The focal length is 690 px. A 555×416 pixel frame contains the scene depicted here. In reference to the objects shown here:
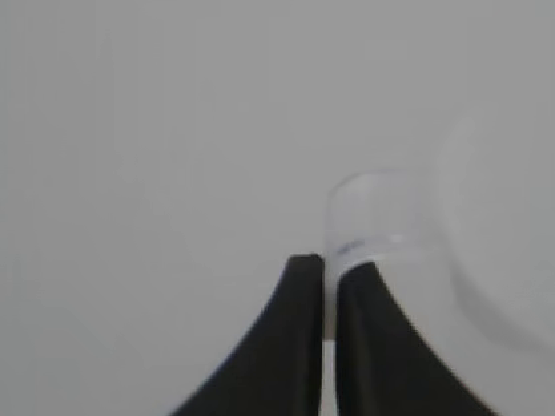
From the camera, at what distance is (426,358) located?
0.088 m

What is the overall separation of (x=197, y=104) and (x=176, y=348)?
0.488 ft

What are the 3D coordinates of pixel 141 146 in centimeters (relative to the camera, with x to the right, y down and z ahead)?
(-8.4, -3.8, 43.4)

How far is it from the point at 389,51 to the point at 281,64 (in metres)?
0.068

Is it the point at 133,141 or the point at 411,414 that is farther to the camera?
the point at 133,141

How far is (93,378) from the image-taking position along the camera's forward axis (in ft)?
1.403

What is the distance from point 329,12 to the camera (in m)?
0.427

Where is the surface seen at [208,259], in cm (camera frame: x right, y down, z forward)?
(-4.1, 3.1, 42.4)

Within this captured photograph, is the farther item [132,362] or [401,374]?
[132,362]

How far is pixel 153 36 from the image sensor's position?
441 millimetres

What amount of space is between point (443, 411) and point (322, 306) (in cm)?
3.3

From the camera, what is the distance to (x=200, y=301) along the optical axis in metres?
0.424

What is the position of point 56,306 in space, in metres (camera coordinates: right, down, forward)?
(-0.132, 0.058, 0.433)

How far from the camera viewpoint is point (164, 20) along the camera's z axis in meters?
0.441

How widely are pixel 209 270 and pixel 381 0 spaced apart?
0.200 meters

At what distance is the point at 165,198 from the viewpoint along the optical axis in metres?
0.428

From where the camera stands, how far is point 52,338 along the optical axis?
1.417 feet

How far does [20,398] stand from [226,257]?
0.477 ft

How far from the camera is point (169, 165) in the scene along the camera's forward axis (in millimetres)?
430
